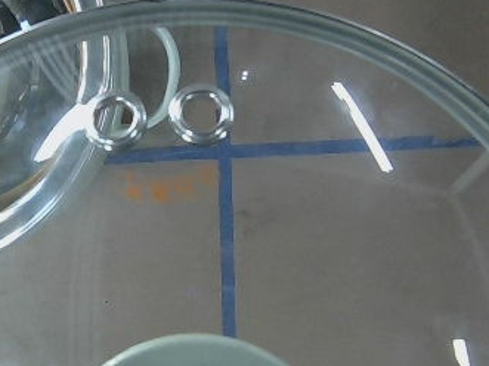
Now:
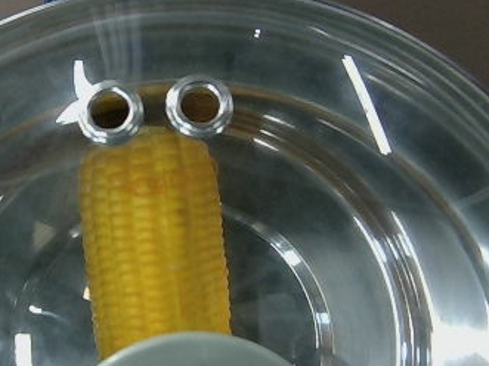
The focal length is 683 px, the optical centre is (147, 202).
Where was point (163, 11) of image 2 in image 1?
out of view
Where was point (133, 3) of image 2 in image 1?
out of view
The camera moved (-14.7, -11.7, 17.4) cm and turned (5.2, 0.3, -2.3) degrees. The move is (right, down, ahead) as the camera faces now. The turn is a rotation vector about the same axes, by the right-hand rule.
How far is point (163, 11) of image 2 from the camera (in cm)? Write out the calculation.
Match in image 1: out of view, so can't triangulate
Estimated depth ≈ 20.1 cm
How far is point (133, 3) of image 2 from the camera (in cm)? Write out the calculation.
Match in image 1: out of view, so can't triangulate
Estimated depth ≈ 20.0 cm
